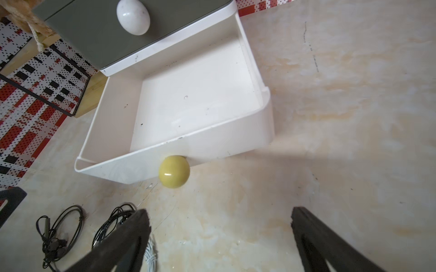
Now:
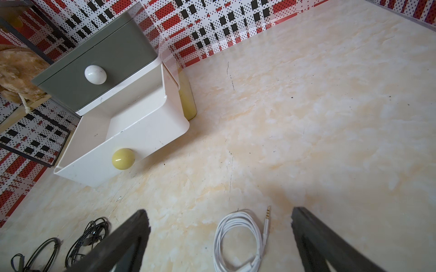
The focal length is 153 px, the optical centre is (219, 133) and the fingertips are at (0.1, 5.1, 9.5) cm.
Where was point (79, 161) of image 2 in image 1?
[110, 163]
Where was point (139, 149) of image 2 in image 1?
[196, 157]
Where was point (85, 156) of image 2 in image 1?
[121, 158]
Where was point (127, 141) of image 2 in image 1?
[183, 148]
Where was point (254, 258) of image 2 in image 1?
out of view
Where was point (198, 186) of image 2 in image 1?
[262, 212]
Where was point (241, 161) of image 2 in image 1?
[336, 198]
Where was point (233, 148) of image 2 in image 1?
[320, 171]
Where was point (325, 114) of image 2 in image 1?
out of view
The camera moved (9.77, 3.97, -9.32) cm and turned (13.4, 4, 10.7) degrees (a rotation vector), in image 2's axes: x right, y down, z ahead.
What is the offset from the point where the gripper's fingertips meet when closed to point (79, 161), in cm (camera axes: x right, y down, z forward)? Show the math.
In image 1: (110, 163)
Lens distortion: small
Corrected for the turn = (110, 163) rotated by (-13.4, -4, -10.7) degrees = (93, 230)
Parallax in y = 230 - 161 = 69 px
Pixels from centre = 230 - 133 = 97 px
Depth = (focal length * move down - pixels from centre * move ahead) / parallax = (153 * 3.97 - 97 * (-9.32)) / 69 = (607.41 - (-904.04)) / 69 = 1511.45 / 69 = 21.9 cm
Right of the camera: about -20.2 cm
Down from the camera: about 3.7 cm
Offset = (right, down, depth) - fingertips = (-20.2, 3.7, 21.9) - (0.1, 5.1, 9.5) = (-20.3, -1.4, 12.4) cm
Is that point where the fingertips would close? no
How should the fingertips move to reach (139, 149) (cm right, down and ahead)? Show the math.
In image 1: (196, 157)
Lens distortion: small
Corrected for the turn = (196, 157) rotated by (-13.4, -4, -10.7) degrees = (192, 202)
Parallax in x = 192 - 139 = 53 px
Pixels from centre = 192 - 219 = -27 px
Depth = (focal length * move right - pixels from centre * move ahead) / parallax = (153 * 9.77 - (-27) * (-9.32)) / 53 = (1494.81 - 251.64) / 53 = 1243.17 / 53 = 23.5 cm
Right of the camera: about -12.3 cm
Down from the camera: about 2.3 cm
Offset = (right, down, depth) - fingertips = (-12.3, 2.3, 23.5) - (0.1, 5.1, 9.5) = (-12.4, -2.8, 14.0) cm
Is that point where the fingertips would close? no
